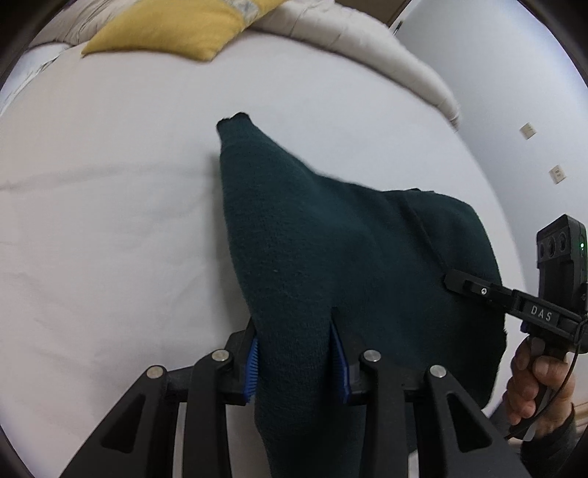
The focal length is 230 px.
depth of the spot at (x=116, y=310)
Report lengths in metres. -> 0.119 metres
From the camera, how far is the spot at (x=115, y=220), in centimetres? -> 14.0 centimetres
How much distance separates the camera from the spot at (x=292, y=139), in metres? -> 0.244 metres
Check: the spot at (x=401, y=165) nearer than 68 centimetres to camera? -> Yes
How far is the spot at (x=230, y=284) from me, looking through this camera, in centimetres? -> 15.9 centimetres
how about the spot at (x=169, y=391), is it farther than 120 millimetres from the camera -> No
